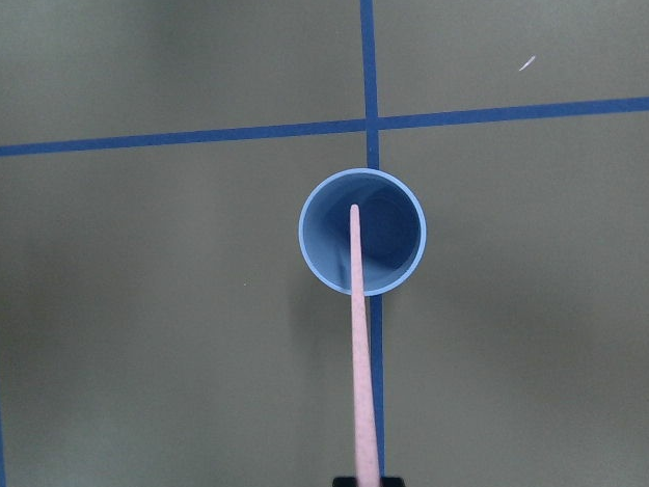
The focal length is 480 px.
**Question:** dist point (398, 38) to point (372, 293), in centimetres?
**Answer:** About 21.5 cm.

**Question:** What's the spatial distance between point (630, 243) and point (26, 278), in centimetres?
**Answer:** About 54.2 cm.

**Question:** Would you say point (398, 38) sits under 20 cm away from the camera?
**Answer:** No.

